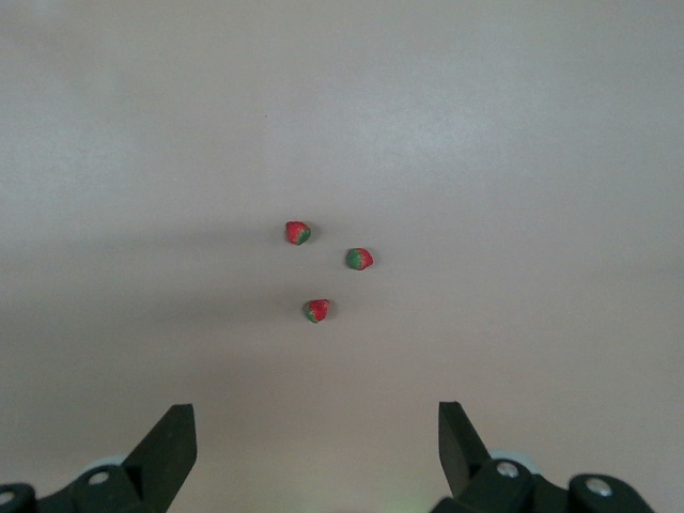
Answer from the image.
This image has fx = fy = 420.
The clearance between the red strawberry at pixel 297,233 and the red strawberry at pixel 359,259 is 6 centimetres.
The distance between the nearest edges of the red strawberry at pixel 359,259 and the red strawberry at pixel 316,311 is 6 centimetres.
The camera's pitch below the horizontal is 78°.
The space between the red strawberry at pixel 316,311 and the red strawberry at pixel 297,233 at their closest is 9 centimetres.
